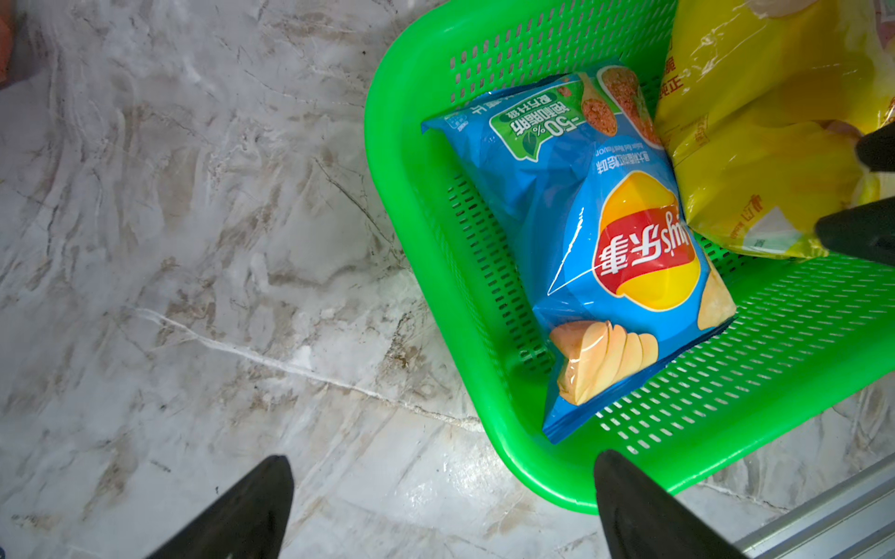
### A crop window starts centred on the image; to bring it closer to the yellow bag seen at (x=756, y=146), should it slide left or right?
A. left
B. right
B.

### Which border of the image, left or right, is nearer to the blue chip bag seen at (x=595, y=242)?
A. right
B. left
A.

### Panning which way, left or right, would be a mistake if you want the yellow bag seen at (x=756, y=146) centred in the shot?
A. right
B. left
B.

